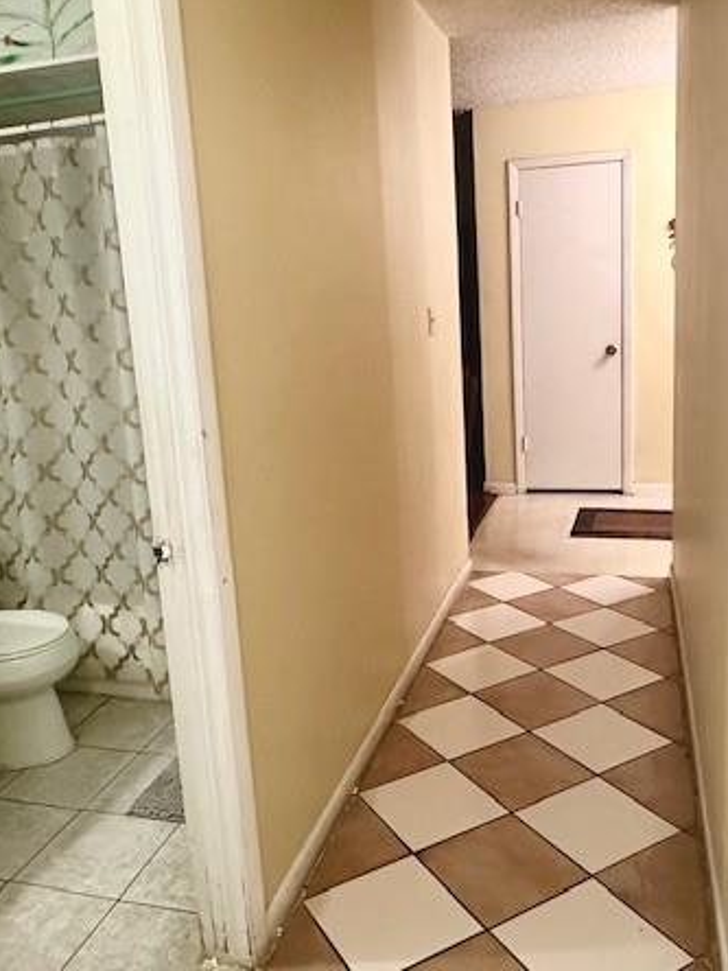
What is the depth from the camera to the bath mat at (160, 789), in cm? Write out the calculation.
Edge pixels: (173, 759), (173, 823)
Physical size across the line of sight: about 17.4 cm
Size in the image = 823 - 759 = 64 px
Focal length: about 840 px
Distance = focal length * physical size / size in the image = 840 * 17.4 / 64 = 228.4 cm
